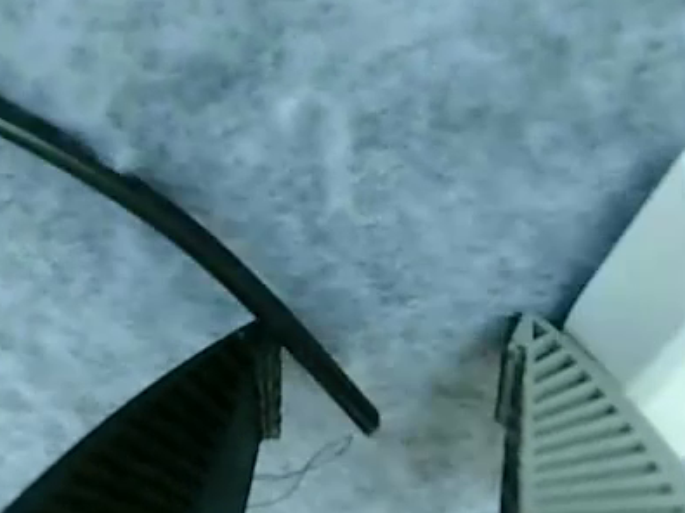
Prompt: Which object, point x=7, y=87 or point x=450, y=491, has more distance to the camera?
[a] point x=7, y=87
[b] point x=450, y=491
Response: [b] point x=450, y=491

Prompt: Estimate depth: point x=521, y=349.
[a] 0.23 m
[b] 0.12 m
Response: [b] 0.12 m

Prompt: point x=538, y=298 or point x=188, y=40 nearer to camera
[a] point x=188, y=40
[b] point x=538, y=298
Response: [a] point x=188, y=40

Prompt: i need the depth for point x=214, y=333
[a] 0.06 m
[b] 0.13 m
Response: [b] 0.13 m

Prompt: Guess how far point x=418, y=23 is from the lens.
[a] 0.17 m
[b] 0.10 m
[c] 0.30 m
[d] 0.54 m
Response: [b] 0.10 m

